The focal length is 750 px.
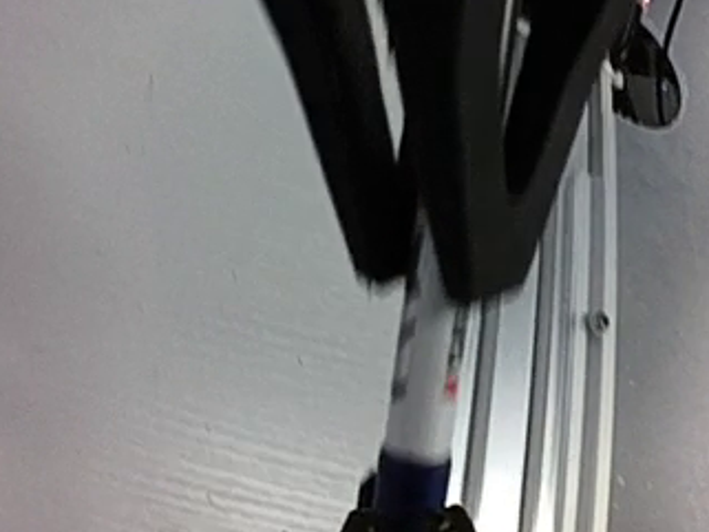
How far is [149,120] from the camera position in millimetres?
310

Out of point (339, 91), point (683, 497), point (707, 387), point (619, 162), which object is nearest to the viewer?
point (339, 91)

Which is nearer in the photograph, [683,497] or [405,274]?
[405,274]

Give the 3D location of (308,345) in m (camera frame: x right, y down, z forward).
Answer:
(-0.019, 0.033, 0.308)

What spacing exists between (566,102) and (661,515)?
0.308 metres

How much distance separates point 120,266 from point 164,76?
0.297 ft

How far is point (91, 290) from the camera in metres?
0.278

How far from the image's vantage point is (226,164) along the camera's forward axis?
319mm

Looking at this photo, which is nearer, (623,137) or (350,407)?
(350,407)

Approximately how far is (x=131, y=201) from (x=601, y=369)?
0.229 metres

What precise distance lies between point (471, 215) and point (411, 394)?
2.7 cm

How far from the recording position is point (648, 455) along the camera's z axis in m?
0.348

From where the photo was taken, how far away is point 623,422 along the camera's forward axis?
1.141 feet

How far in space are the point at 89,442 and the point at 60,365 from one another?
0.030m

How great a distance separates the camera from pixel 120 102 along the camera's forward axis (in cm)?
30.7

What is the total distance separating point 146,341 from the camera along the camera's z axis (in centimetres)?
28.2

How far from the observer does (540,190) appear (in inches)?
3.91

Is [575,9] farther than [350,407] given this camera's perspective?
No

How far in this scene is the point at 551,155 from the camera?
0.322 feet

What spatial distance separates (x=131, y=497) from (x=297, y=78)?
21.2 cm

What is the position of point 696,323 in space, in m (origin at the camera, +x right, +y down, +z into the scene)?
(0.190, 0.037, 0.392)

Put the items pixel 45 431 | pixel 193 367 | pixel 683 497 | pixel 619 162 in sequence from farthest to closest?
pixel 619 162 → pixel 683 497 → pixel 193 367 → pixel 45 431

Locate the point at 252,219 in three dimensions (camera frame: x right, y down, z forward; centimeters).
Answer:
(-4.3, -1.9, 31.7)
